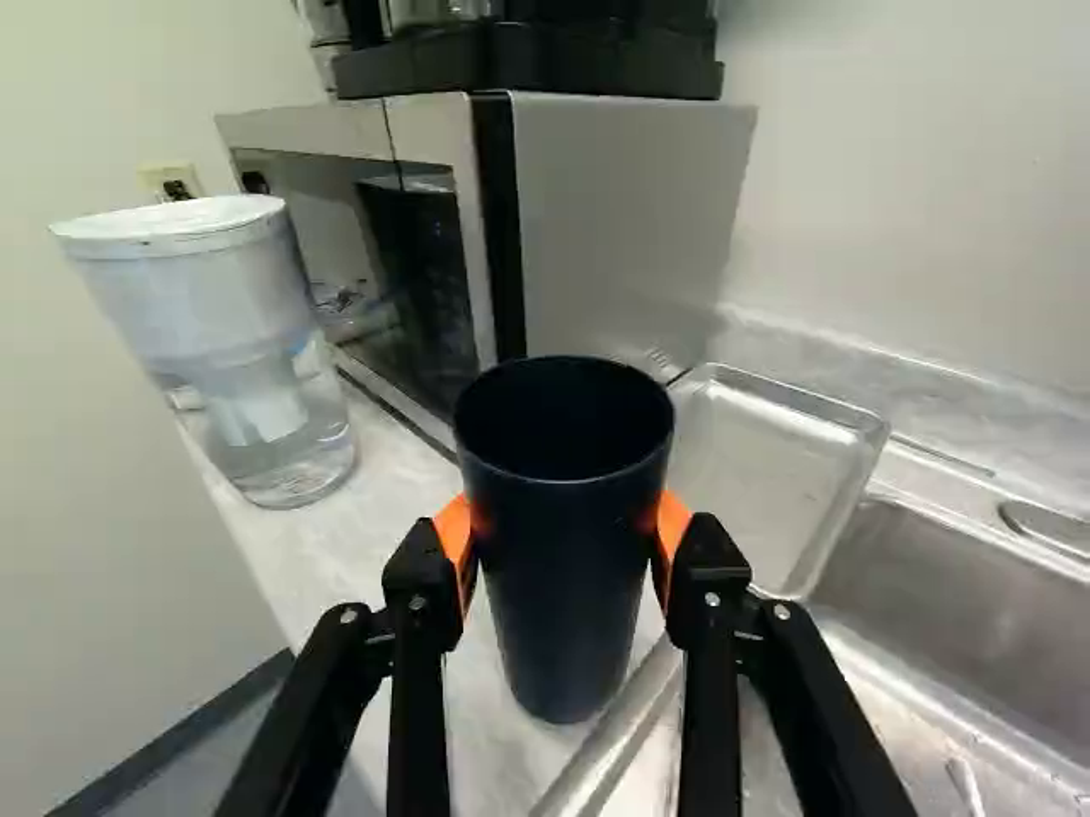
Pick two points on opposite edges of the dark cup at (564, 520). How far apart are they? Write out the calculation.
True size ≈ 17.0 cm
Edge pixels: (564, 356), (564, 724)
Size in the image = 724 - 356 = 368 px
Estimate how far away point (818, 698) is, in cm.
9.4
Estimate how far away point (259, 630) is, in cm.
95.9
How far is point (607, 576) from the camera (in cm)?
13.1
